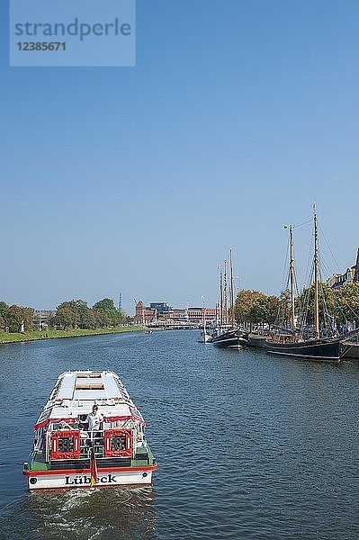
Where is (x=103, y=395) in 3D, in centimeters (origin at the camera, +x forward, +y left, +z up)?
(2942, 357, -594)

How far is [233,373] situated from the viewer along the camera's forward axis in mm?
72125

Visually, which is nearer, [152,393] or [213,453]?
[213,453]

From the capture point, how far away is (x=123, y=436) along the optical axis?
82.0 feet

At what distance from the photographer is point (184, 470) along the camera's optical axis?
2903 cm

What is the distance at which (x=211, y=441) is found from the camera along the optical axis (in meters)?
34.6

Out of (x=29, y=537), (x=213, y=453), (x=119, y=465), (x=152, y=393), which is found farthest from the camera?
(x=152, y=393)

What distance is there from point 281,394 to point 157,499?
2952 cm

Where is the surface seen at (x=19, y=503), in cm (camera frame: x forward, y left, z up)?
(2419, 623, -908)

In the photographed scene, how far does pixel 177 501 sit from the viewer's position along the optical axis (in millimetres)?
24656

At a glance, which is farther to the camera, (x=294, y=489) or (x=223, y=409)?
(x=223, y=409)

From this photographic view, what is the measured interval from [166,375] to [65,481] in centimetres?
4588

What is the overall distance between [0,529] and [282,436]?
60.6 feet

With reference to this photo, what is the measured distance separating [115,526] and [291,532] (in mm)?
6104

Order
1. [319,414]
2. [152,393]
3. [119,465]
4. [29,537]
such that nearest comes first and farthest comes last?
1. [29,537]
2. [119,465]
3. [319,414]
4. [152,393]

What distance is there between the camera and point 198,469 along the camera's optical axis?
95.9 ft

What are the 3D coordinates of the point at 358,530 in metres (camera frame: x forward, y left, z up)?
(21.77, -6.26, -9.11)

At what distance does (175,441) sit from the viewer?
3466 centimetres

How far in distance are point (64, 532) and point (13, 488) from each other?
19.8 ft

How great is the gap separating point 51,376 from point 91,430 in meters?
46.1

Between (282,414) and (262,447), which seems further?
(282,414)

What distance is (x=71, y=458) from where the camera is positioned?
24.4 metres

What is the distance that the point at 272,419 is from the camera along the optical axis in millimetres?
40812
